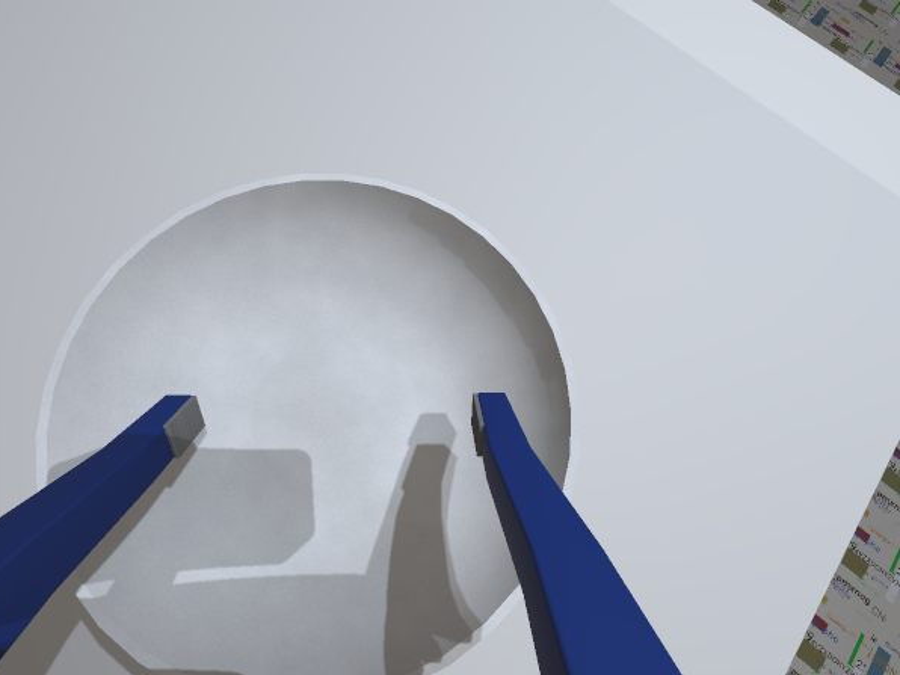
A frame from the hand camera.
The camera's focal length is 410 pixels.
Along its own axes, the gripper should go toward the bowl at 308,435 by 1.7 centimetres to the left and 2.6 centimetres down.
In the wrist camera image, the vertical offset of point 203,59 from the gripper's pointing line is 12.1 centimetres up.
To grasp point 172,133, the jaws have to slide left.
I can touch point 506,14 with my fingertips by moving 7.7 centimetres to the right, 14.9 centimetres up and 18.8 centimetres forward.
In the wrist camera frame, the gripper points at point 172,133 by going up.
